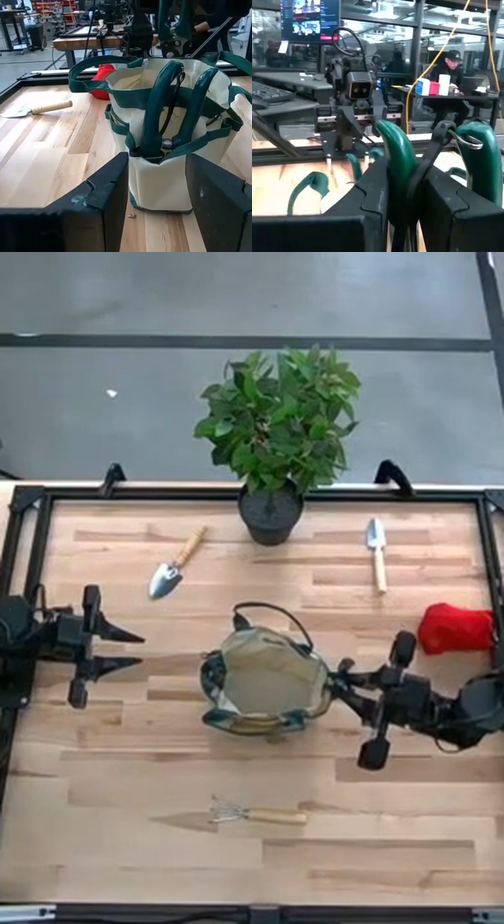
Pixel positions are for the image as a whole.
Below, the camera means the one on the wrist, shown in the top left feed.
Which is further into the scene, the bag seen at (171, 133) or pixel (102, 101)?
pixel (102, 101)
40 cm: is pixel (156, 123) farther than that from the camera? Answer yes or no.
no
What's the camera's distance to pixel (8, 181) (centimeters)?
about 35.1 cm
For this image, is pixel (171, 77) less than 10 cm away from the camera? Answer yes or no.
no
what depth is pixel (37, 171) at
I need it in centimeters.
about 36.7 cm
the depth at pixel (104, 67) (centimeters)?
about 63.8 cm
